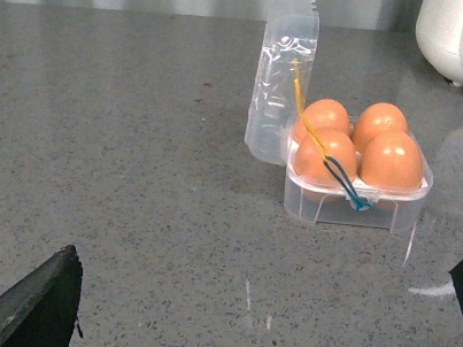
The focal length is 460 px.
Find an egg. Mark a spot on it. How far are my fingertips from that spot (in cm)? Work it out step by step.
Where the fingertips would meet: pixel (266, 263), depth ≈ 10.2 cm
Egg: pixel (392, 166), depth ≈ 29.8 cm
Ahead = object depth − fingertip depth = 29.8 − 10.2 = 19.6 cm
Right of the fingertips ≈ 9.9 cm
Down from the fingertips ≈ -2.2 cm
Straight-line distance = √(ahead² + right² + down²) = √(19.6² + 9.9² + (-2.2)²) = 22.1 cm
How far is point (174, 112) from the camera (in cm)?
45.6
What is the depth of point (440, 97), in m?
0.520
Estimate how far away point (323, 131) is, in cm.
30.9
